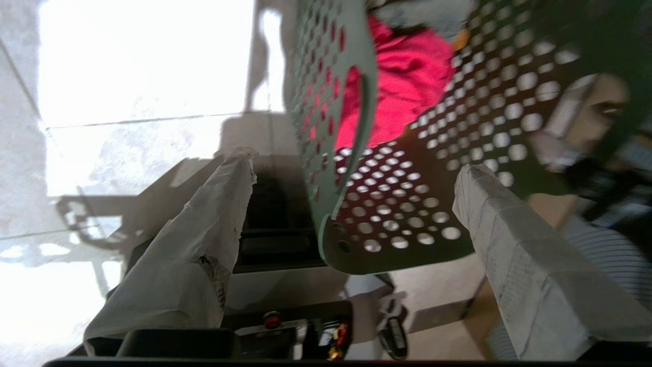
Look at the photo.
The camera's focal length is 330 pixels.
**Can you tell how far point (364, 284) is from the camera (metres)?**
approx. 0.508 m

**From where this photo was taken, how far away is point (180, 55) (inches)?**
approx. 19.6 in

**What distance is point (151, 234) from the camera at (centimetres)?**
approx. 67.6 cm

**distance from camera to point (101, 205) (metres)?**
approx. 0.609 m

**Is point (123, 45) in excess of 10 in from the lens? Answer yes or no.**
yes

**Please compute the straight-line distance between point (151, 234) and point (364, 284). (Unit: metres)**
approx. 0.452 m

